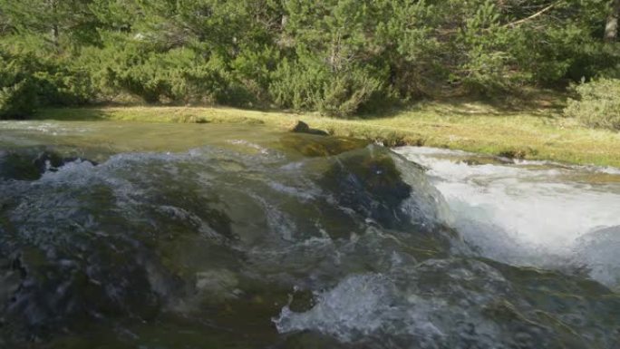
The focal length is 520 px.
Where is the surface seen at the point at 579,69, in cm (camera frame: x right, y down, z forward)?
(1076, -419, 2059)

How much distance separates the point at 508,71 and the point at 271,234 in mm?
15413

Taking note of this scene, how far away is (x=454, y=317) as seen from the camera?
3719 mm

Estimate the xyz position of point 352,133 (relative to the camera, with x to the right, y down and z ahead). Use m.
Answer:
(1.07, -1.03, 13.07)

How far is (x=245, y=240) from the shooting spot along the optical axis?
5.41 m

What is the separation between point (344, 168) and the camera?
26.2ft

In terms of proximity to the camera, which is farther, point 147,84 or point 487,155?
point 147,84

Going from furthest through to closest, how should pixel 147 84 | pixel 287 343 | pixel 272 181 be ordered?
pixel 147 84 → pixel 272 181 → pixel 287 343

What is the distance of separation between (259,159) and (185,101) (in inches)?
363

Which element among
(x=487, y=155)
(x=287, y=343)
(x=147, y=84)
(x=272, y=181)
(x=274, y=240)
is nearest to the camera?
(x=287, y=343)

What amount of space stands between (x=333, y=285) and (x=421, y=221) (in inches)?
128

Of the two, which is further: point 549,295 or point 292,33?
point 292,33

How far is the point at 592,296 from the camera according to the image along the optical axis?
453 centimetres

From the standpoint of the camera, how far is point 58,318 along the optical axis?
11.5ft

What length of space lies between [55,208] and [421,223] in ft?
15.3

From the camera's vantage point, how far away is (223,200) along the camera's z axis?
6.17 m

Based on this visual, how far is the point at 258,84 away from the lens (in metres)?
18.4

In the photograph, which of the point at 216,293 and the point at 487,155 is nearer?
the point at 216,293

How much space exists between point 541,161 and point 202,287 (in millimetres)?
9898

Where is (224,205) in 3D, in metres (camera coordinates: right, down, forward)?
(-1.00, 0.36, 6.05)

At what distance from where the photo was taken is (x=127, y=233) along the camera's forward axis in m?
4.68

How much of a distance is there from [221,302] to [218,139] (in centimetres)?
619

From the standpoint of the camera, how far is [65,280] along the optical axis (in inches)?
150
